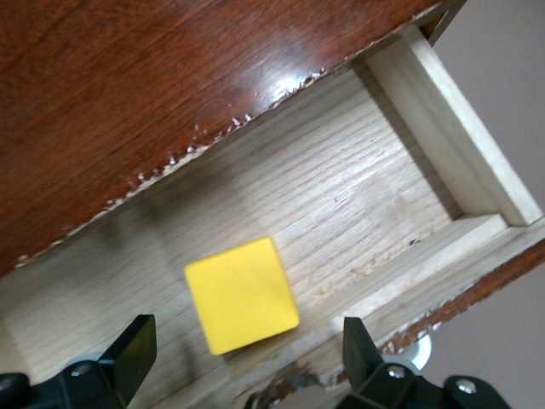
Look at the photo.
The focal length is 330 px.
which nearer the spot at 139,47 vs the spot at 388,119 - the spot at 139,47
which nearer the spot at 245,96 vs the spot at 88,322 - the spot at 245,96
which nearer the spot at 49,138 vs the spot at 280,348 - the spot at 49,138
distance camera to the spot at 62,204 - 14cm
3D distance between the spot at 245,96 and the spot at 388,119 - 12cm
